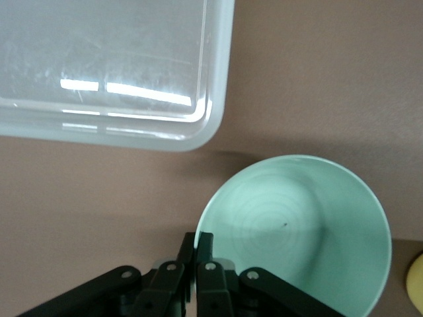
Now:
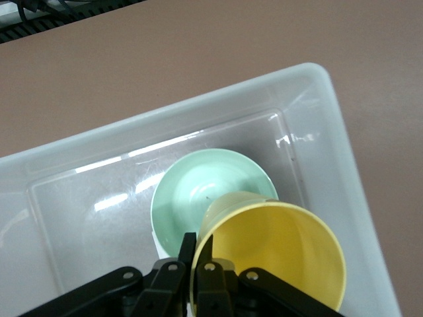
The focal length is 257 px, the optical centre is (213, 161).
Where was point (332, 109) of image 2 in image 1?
out of view
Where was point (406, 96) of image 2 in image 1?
out of view
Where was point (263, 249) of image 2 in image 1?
out of view
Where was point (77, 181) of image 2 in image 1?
out of view
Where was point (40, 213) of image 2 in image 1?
out of view
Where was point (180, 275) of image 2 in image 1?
on the gripper
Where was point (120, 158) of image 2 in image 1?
out of view
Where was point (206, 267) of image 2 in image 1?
on the gripper
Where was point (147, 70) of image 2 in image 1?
out of view
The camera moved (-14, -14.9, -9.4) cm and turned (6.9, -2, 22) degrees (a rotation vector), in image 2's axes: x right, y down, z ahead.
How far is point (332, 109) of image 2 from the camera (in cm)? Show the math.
In image 1: out of view, so can't triangulate
Depth ≈ 18.2 cm
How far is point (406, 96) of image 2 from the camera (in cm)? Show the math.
In image 1: out of view, so can't triangulate
Depth ≈ 27.8 cm
